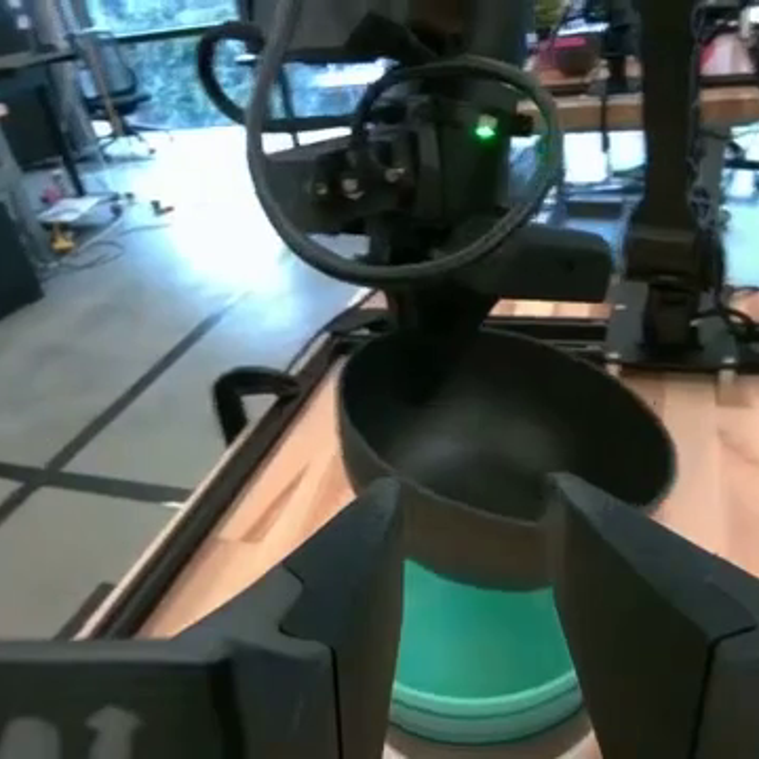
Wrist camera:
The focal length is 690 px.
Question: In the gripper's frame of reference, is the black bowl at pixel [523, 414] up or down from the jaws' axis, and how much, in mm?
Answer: The gripper should go 78 mm down.

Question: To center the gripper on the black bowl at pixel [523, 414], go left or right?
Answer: I'm going with right.

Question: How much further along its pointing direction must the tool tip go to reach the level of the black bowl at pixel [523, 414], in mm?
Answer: 231 mm from the fingertips.

